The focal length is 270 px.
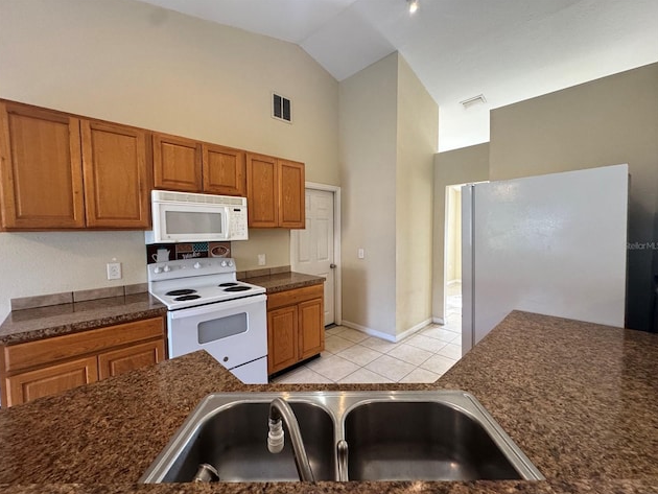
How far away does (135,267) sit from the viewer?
2310 millimetres

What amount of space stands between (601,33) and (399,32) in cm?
210

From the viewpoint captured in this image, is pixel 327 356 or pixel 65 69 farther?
pixel 327 356

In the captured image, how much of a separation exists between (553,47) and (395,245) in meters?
2.87

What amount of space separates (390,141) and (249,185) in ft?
6.19

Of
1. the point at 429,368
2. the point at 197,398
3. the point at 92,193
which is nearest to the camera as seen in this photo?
the point at 197,398

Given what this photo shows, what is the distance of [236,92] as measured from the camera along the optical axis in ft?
9.61

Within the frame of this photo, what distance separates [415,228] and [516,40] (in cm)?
237

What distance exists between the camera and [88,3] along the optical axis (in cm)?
205

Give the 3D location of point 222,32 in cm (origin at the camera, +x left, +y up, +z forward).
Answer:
(111, 224, 279)

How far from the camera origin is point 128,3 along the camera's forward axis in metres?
2.22

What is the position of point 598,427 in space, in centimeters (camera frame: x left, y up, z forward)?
(-68, -46, 68)

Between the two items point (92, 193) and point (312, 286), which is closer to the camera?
point (92, 193)

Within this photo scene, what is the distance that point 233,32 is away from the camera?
286 cm

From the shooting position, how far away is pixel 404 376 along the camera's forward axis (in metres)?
2.71

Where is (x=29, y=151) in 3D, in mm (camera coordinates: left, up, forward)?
(1845, 587, 1645)

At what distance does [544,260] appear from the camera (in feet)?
5.31

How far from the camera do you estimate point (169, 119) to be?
2.48 m

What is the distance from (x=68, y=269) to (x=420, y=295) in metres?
3.88

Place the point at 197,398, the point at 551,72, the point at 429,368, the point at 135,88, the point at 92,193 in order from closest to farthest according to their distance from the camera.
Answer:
the point at 197,398 → the point at 92,193 → the point at 135,88 → the point at 429,368 → the point at 551,72

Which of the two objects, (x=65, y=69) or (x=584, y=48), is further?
(x=584, y=48)

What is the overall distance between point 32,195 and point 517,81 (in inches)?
206

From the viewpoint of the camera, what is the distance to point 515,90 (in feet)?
12.6
